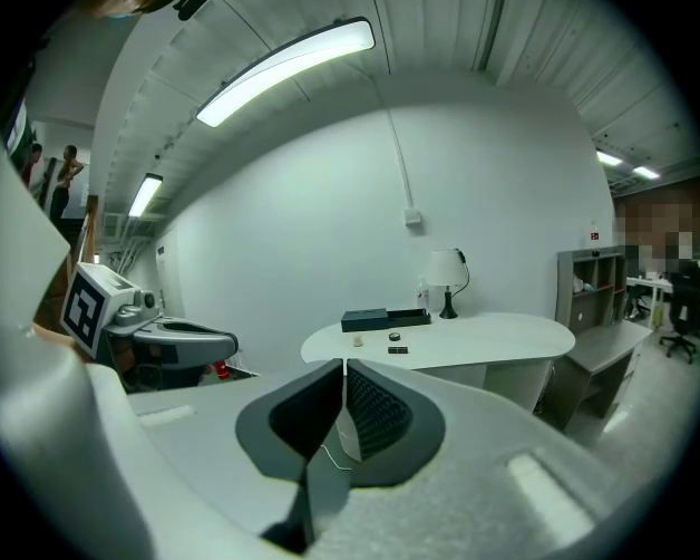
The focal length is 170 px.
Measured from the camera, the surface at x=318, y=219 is one hundred nine centimetres away.
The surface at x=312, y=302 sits one hundred eighteen centimetres from the camera.
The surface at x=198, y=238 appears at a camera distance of one hundred fifty-six centimetres.
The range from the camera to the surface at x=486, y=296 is eighty-four centimetres.
